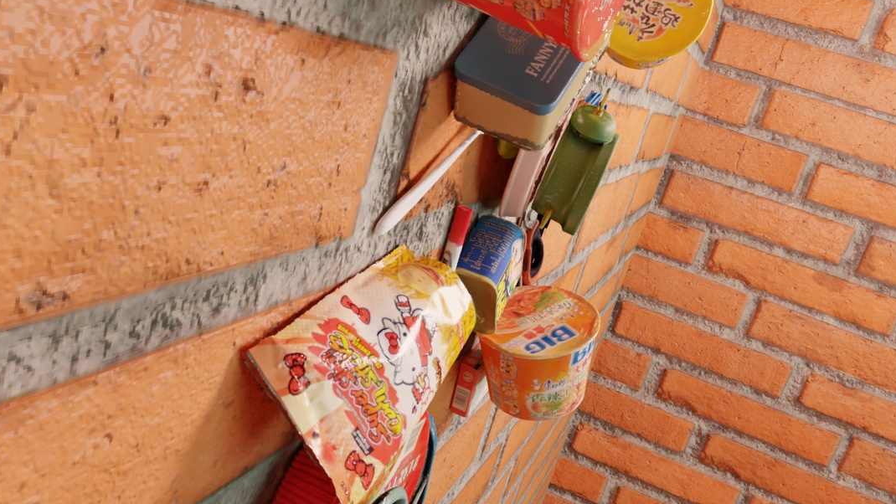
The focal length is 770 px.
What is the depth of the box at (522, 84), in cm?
62.6
